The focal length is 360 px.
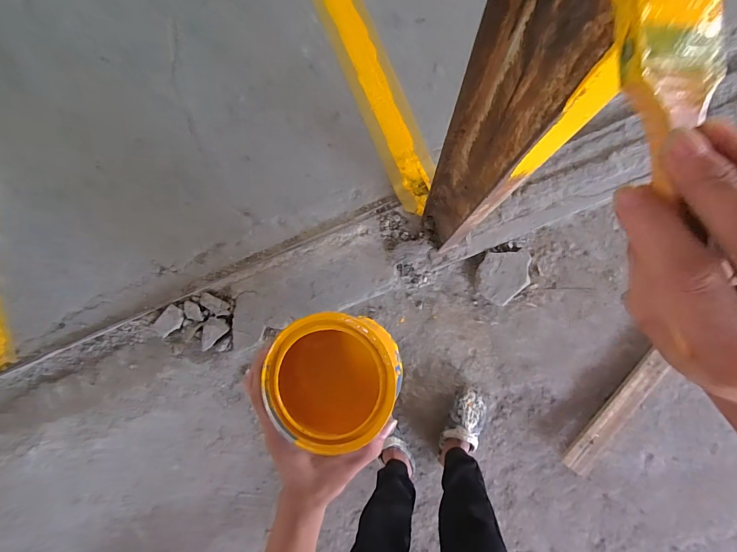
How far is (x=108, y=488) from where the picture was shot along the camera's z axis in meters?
1.199

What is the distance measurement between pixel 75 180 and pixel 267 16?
876 mm

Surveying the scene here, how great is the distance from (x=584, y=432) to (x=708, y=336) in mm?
1175

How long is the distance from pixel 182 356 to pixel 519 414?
1.132 meters

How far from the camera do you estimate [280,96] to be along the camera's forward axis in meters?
1.214

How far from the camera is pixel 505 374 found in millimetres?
1133

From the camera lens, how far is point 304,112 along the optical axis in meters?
1.212

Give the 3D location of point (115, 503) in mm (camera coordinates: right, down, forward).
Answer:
(-853, 772, 1190)

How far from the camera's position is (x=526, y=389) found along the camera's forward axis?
1.122 m

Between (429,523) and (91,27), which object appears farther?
(91,27)

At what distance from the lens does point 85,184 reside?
1.307 meters

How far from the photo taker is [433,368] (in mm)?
1155

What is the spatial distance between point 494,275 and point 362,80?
2.478 feet

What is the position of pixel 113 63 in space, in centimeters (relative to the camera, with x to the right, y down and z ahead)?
(-94.2, -78.4, 136.3)

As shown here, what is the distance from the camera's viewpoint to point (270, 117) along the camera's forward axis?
121.2 centimetres

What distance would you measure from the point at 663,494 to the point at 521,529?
0.424 m

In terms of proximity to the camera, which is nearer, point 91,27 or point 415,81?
point 415,81

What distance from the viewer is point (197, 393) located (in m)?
1.204

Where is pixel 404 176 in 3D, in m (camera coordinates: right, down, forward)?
(0.114, -0.313, 1.158)

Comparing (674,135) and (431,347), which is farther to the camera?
(431,347)

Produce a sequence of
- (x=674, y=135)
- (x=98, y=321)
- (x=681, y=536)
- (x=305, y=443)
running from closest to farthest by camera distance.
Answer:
(x=674, y=135) < (x=305, y=443) < (x=681, y=536) < (x=98, y=321)

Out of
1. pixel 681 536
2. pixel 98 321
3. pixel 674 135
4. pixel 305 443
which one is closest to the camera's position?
pixel 674 135

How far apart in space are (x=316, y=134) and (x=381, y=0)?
1.585ft
